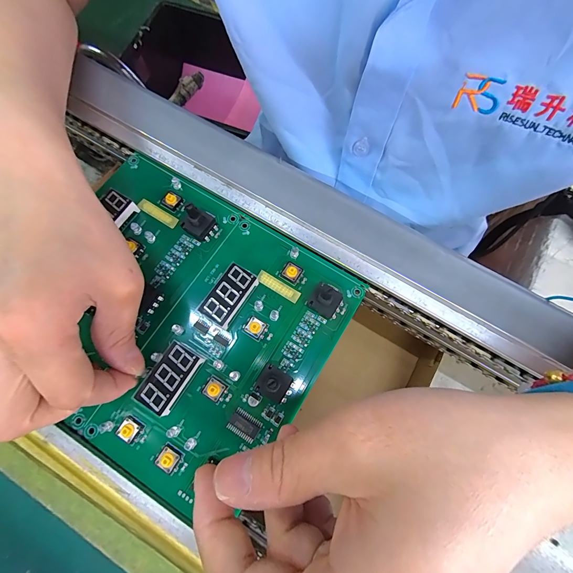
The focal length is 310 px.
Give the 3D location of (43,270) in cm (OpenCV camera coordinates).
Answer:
(-9.6, -0.6, 12.0)

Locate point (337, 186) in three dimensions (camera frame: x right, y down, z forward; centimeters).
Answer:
(4.2, -8.3, 25.1)

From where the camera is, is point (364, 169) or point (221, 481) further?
point (364, 169)

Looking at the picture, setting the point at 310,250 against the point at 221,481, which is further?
the point at 310,250

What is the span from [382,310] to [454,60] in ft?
0.51

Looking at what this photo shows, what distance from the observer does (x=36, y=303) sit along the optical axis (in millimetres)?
115

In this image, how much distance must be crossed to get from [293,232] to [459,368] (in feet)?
0.72

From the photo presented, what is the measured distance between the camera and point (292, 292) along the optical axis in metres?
0.20

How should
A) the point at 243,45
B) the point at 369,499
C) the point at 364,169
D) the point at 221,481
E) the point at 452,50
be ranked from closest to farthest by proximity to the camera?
the point at 369,499 < the point at 221,481 < the point at 452,50 < the point at 243,45 < the point at 364,169

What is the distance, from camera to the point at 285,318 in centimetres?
19.7

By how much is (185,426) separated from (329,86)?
234mm

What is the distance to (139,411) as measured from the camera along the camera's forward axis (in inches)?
7.02

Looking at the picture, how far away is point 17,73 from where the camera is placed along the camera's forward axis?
15.1 centimetres

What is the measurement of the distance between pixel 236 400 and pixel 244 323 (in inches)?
1.82

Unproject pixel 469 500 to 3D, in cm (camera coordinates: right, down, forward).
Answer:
(4.6, 5.4, 7.7)

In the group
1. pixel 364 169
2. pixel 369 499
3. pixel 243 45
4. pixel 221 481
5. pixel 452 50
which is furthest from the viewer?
pixel 364 169

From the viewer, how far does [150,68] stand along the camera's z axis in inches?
41.34

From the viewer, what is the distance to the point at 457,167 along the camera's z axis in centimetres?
19.8

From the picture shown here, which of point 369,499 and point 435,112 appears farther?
point 435,112

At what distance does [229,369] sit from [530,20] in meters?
0.23

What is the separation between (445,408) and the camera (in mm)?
97

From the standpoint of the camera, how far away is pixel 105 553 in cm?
14.9

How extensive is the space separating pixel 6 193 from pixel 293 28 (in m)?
0.18
